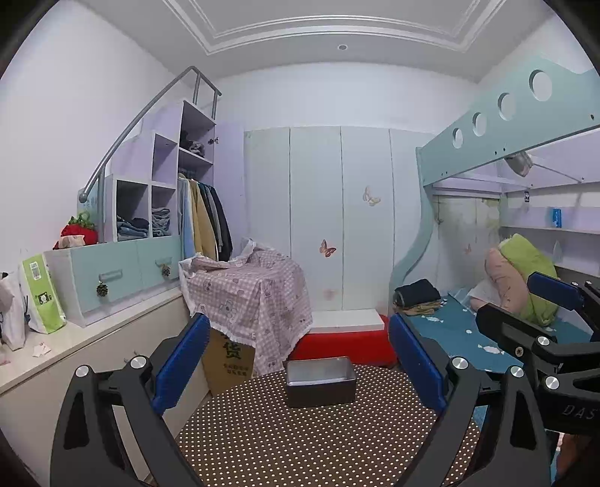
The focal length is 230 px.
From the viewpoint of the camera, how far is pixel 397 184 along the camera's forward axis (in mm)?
1658

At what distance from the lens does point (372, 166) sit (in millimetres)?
1668

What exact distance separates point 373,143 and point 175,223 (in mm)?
1553

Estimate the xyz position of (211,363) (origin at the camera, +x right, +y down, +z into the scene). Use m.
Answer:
(-0.527, 0.655, 1.175)

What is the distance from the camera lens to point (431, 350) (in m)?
0.079

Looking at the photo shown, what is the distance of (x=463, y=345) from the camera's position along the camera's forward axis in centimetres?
95.5

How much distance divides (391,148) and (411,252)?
2.775 feet

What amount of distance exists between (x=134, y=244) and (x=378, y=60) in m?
2.429

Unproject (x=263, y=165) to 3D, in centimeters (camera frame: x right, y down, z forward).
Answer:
(-30.2, -68.8, 175.3)

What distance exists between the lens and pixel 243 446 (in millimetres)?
295

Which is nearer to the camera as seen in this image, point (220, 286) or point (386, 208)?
point (220, 286)

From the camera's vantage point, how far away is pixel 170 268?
113.6cm

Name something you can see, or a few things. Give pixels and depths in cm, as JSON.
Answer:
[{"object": "grey metal rectangular tray", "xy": [321, 380], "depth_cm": 41.3}, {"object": "round brown white-dotted tablecloth", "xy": [300, 438], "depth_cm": 32.0}]

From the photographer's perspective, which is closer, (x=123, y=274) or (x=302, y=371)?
(x=302, y=371)

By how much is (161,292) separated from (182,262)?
0.203 m

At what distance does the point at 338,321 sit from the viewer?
1.589m

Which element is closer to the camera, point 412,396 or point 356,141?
point 412,396

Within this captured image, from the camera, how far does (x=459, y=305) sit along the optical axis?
146.2 centimetres
